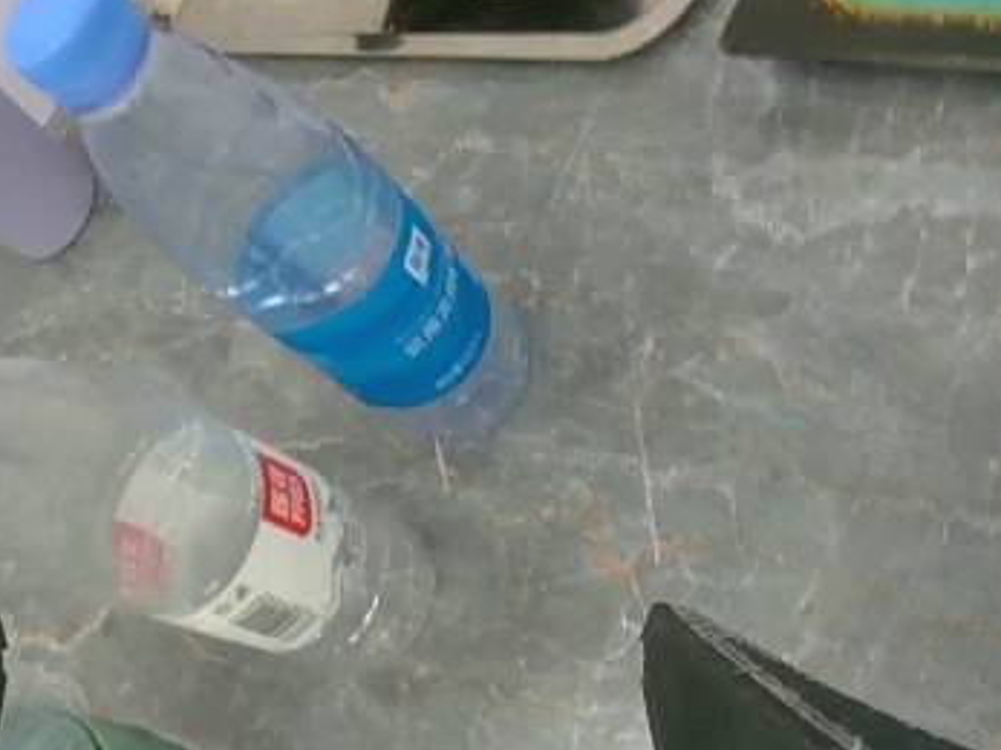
If this photo were printed on thin paper and viewed from the back against a light, which side would the blue cap at pixel [76, 36] be on, left or right?
right

Which way does the blue cap at pixel [76, 36] travel if it's shoved inward, toward the photo's middle, right or left?
right

If someone assumed the bottle at pixel [249, 188] was exactly as large as the blue cap at pixel [76, 36], would they underestimate or overestimate the size of the bottle at pixel [249, 188]?
underestimate

Pushing the bottle at pixel [249, 188] from its left side in the image, would it travel toward the edge or the middle of the photo?
the middle

Would you advise leaving a smaller empty area for the blue cap at pixel [76, 36] than for the bottle at pixel [249, 188] on a desk?
yes

